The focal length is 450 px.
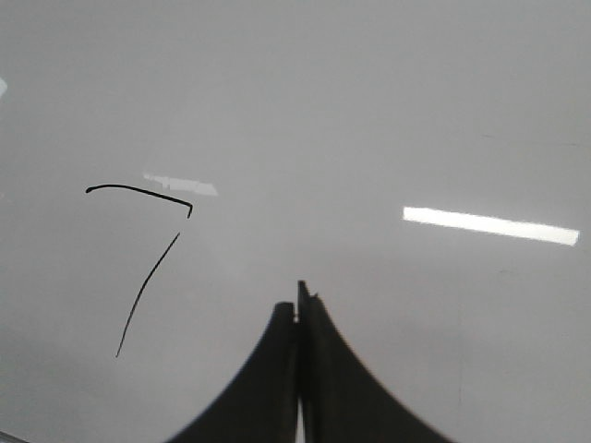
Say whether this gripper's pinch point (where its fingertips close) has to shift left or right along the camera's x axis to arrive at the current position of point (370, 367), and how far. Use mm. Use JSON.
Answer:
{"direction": "right", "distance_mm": 53}

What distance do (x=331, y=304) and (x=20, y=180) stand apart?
359 millimetres

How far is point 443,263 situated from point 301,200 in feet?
0.401

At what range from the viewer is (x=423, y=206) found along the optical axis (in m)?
0.348

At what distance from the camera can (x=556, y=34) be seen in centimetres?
34.0

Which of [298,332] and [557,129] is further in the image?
[557,129]

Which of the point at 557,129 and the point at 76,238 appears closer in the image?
the point at 557,129

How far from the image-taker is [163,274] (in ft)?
1.334

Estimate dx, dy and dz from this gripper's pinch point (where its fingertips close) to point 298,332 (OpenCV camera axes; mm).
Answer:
(-1, -6, -22)

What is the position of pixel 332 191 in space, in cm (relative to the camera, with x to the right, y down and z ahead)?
(2.8, -1.7, 37.0)

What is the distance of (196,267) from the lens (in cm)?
39.8

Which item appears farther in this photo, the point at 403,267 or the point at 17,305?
the point at 17,305

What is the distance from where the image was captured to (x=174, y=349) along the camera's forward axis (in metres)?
0.383

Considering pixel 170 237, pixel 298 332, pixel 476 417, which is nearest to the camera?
pixel 298 332

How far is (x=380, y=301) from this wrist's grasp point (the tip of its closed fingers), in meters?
0.244

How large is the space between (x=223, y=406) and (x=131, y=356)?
0.361m

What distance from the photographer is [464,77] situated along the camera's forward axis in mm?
353

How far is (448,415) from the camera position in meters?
0.321

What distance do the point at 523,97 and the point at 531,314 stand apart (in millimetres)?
159

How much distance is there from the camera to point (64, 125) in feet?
1.564

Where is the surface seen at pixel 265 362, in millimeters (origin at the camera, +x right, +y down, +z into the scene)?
(-6, 28, 84)

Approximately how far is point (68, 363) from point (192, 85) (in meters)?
0.278

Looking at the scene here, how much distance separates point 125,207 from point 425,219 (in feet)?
0.914

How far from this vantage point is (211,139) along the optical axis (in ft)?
1.350

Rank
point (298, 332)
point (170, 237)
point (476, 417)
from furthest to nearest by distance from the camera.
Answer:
point (170, 237) → point (476, 417) → point (298, 332)

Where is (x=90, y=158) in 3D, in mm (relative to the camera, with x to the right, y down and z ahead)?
(-209, -54, 458)

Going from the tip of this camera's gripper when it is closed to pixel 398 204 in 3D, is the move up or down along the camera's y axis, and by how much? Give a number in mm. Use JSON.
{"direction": "up", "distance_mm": 38}
